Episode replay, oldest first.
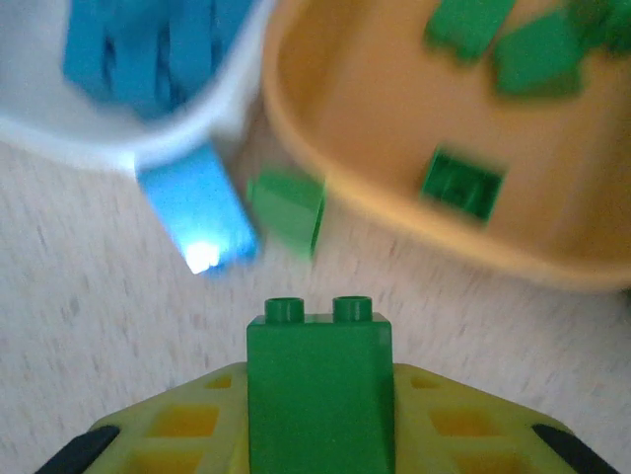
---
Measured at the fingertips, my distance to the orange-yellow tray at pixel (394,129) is 141 mm.
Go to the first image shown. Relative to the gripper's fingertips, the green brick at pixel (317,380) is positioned 1 mm to the left, 12 mm up and 10 mm back.
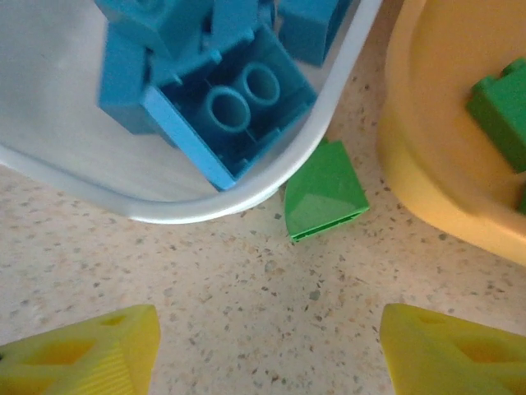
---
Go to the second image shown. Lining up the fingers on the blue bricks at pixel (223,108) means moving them 14 mm to the left and 54 mm up.
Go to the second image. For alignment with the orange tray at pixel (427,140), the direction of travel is right.
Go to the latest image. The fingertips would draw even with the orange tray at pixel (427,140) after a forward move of 14 mm.
